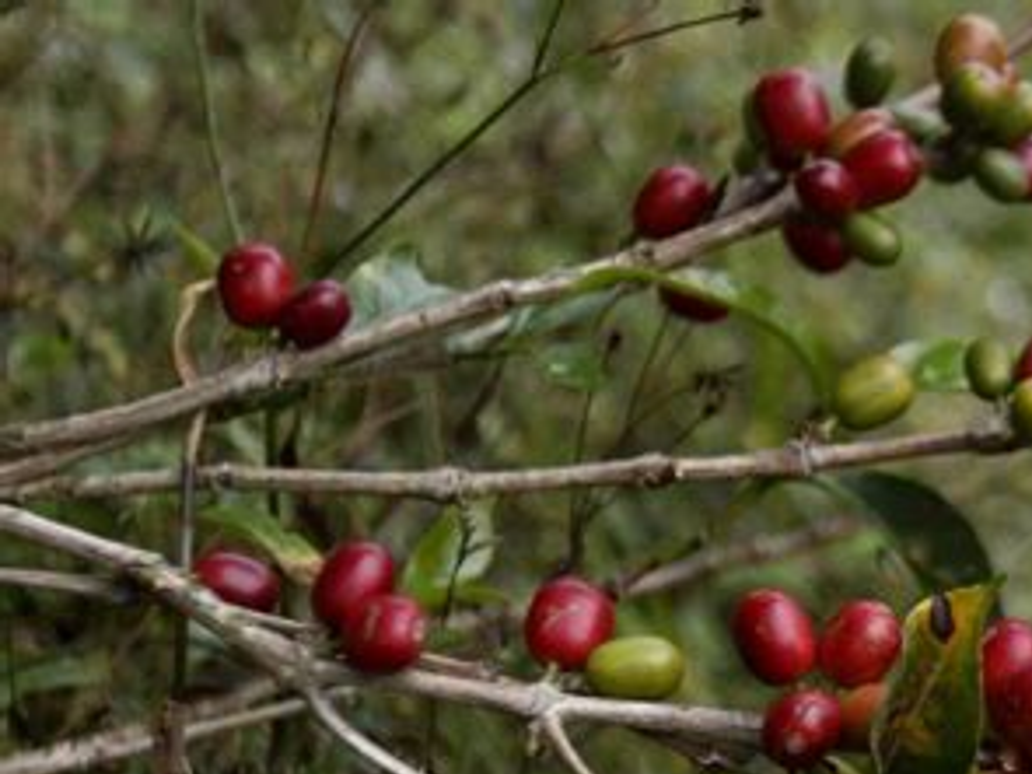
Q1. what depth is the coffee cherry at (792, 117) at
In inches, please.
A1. Estimated at 26 in.

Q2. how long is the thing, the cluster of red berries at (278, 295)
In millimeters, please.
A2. Maybe 23 mm.

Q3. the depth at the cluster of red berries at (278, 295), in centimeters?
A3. The cluster of red berries at (278, 295) sits about 62 cm away.

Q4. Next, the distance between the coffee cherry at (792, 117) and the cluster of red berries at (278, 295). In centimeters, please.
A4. approx 10 cm

